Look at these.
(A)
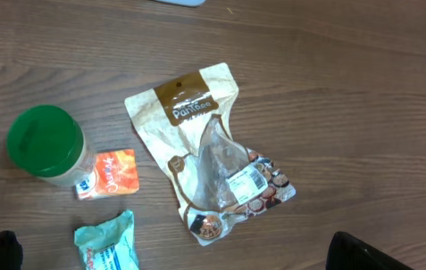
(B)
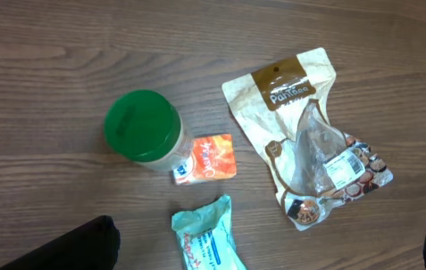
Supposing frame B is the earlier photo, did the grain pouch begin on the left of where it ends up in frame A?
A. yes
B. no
B.
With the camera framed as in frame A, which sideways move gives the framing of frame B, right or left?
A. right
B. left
B.
